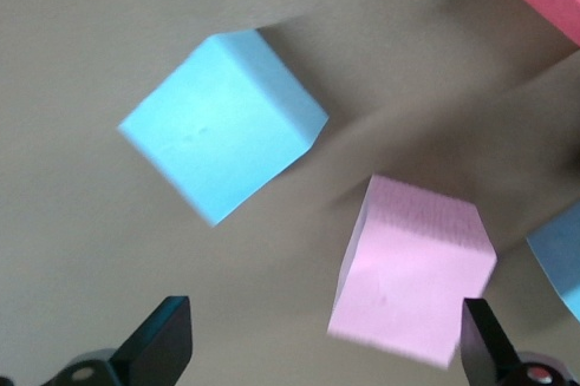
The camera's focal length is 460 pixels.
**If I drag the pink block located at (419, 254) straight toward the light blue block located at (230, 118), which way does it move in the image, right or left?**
left

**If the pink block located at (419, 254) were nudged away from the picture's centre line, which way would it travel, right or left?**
right

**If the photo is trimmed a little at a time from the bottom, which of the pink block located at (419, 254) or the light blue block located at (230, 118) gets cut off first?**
the pink block

